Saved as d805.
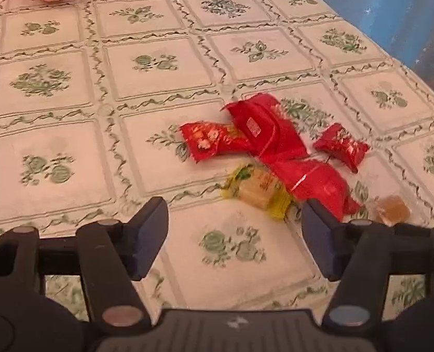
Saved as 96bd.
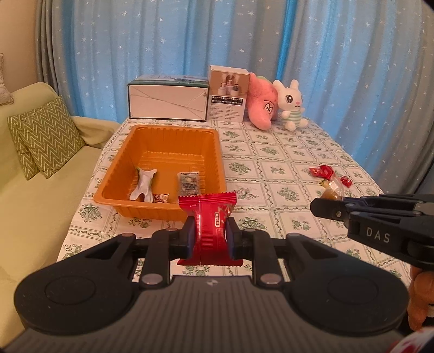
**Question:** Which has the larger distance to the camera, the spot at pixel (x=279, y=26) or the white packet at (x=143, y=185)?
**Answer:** The spot at pixel (x=279, y=26).

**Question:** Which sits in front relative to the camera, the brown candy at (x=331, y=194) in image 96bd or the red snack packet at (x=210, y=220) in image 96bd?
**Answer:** The red snack packet.

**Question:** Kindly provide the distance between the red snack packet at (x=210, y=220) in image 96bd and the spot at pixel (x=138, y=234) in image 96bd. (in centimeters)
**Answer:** 21.5 centimetres.

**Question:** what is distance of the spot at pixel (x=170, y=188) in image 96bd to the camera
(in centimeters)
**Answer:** 41.3 centimetres.

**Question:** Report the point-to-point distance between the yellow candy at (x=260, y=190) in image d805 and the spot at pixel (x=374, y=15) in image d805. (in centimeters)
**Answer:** 75.2 centimetres.

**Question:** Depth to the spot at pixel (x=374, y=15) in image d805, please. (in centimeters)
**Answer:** 79.8 centimetres.

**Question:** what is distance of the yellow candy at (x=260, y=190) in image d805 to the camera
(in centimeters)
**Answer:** 24.6 centimetres.

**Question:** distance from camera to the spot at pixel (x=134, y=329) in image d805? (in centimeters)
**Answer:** 6.3 centimetres.

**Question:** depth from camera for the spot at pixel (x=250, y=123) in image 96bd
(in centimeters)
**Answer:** 72.4 centimetres.

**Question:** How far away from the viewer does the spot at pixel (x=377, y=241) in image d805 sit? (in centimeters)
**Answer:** 9.0 centimetres.

